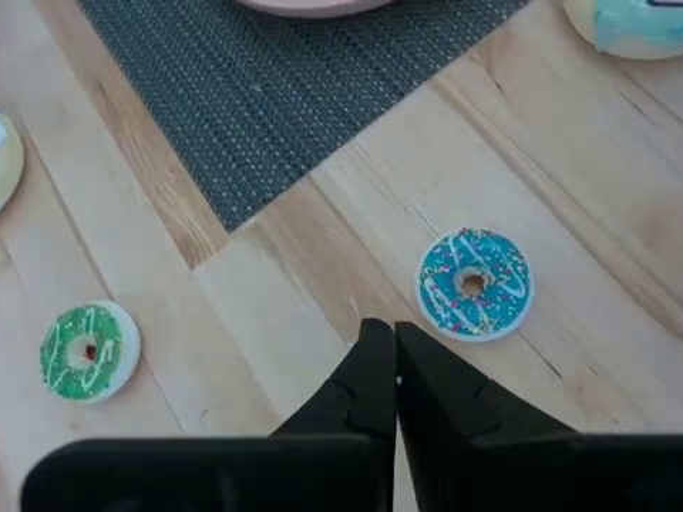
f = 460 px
* **farther of the teal donut at [475, 286] and point [531, 29]:** point [531, 29]
* **farther of point [621, 43] and point [209, 39]:** point [209, 39]
* **farther of point [370, 269] and point [558, 403]:** point [370, 269]
* **farther of point [171, 280] and point [113, 103]:** point [113, 103]
* **the teal donut at [475, 286] ↔ point [621, 43] distance:** 13.0 cm
